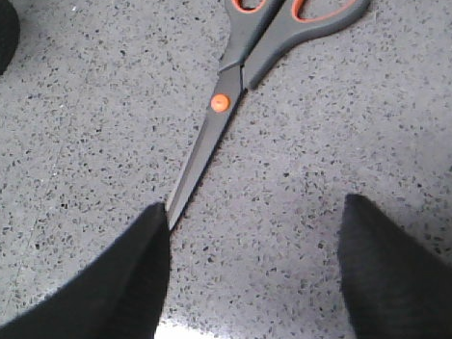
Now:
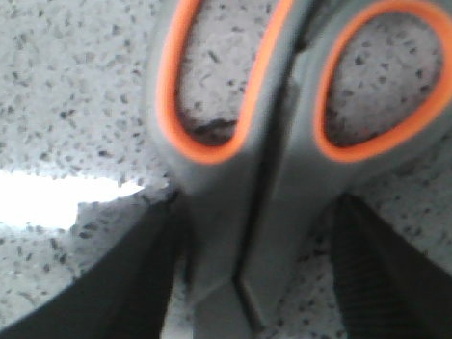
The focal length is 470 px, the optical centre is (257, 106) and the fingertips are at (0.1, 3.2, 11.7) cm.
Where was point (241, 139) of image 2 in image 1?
[261, 5]
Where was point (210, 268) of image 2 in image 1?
[231, 54]
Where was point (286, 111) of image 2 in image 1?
[283, 1]
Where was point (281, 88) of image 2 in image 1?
out of view
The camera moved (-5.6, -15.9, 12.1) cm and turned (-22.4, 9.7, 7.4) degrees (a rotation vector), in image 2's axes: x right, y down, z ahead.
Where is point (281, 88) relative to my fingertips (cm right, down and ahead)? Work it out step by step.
In image 1: out of view, so can't triangulate
Estimated depth ≈ 11.9 cm
Right of the camera = (x - centre x) × depth / focal length = (281 - 257) × 11.9 / 470 = 0.6 cm
Down from the camera = (y - centre y) × depth / focal length = (88 - 106) × 11.9 / 470 = -0.5 cm
Offset = (right, down, depth) - fingertips = (0.6, -0.5, 11.9) - (0.1, 3.2, 11.7) = (0.5, -3.7, 0.2) cm
Between the fingers? no
